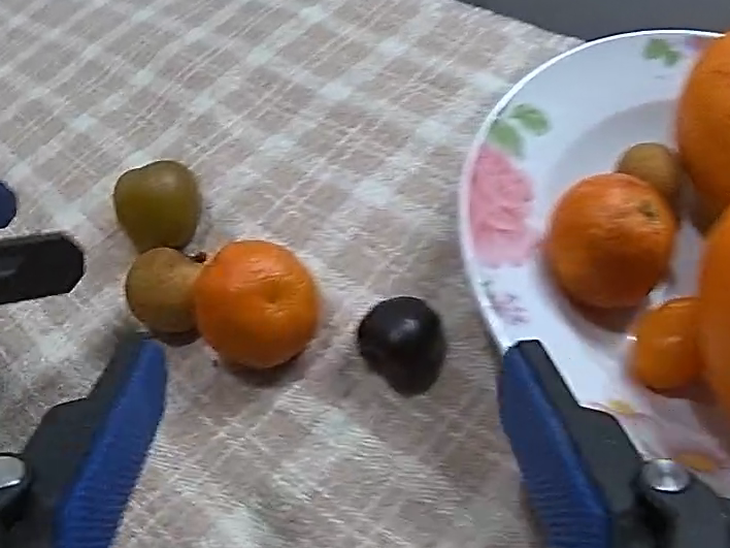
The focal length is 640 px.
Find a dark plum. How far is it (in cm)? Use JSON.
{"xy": [402, 345], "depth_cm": 16.9}
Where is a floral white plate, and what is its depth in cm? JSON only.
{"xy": [503, 154], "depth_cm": 19.2}
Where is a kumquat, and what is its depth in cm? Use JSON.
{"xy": [668, 345], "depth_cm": 14.4}
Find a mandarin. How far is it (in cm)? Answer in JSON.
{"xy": [258, 303], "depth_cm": 17.1}
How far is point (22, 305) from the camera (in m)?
0.218
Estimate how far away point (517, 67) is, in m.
0.261
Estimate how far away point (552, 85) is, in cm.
20.7
